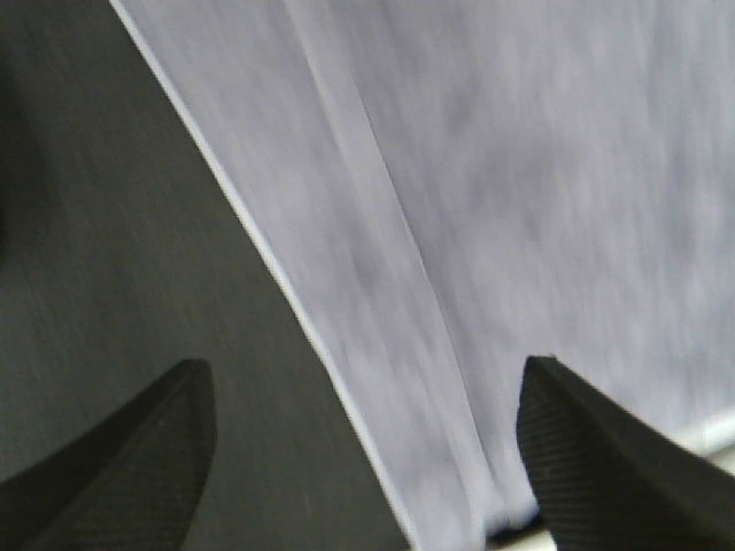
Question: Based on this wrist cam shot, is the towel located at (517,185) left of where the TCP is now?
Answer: Nope

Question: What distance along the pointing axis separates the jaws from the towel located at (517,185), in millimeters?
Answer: 184

